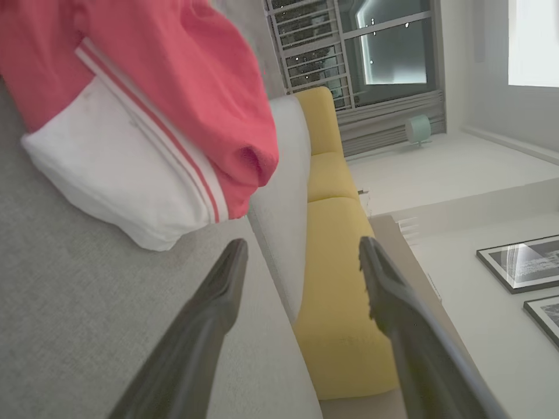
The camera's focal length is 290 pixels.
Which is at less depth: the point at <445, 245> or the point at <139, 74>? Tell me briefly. The point at <139, 74>.
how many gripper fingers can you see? two
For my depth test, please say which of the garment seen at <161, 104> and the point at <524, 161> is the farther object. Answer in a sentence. It would be the point at <524, 161>.
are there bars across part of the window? yes, part of the window has bars across it.
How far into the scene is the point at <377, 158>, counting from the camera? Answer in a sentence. It's roughly 3.45 metres from the lens.
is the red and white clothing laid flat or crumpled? it's crumpled up on the grey surface.
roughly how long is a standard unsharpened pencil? about 19 cm
